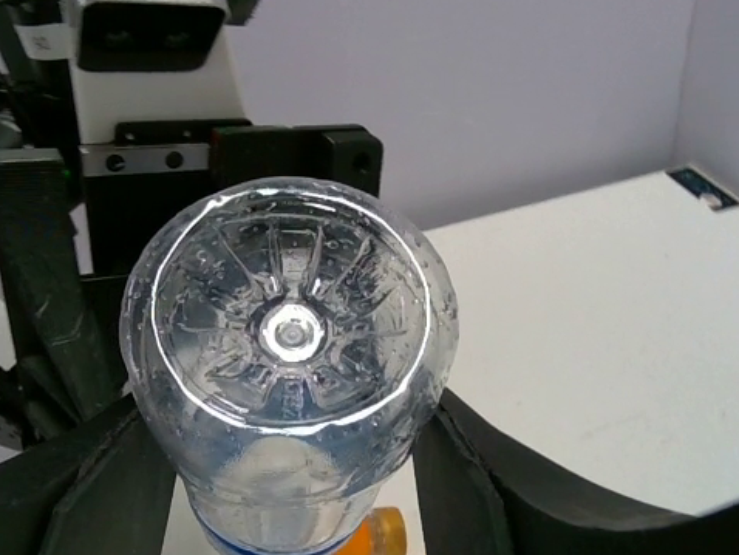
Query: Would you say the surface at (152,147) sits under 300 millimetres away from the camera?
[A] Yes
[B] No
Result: A
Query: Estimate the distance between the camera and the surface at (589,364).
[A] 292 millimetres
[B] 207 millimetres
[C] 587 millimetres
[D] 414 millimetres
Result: C
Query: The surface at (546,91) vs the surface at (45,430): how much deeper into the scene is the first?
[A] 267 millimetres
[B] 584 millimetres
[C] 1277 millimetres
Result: B
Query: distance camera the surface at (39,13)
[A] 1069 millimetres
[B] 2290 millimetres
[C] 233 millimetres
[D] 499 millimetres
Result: C
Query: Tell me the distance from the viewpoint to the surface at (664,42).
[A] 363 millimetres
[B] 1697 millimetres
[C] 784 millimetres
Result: C
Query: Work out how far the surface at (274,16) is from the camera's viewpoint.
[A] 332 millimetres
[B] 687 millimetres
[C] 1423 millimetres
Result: B
